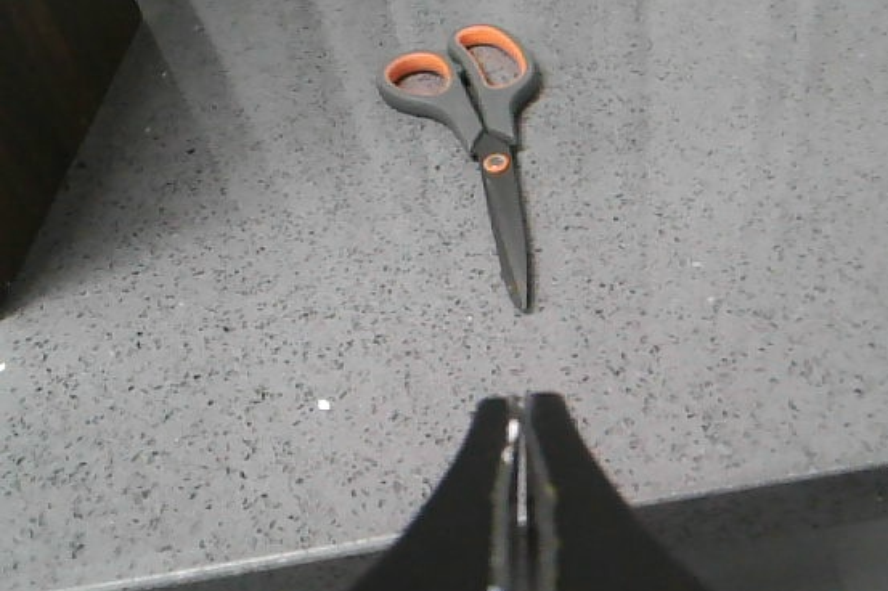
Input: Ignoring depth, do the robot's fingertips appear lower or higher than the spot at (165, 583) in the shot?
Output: higher
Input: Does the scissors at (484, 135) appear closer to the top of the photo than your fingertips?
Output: yes
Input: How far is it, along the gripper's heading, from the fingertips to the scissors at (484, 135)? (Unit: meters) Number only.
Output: 0.26
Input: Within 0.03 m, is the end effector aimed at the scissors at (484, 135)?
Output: yes
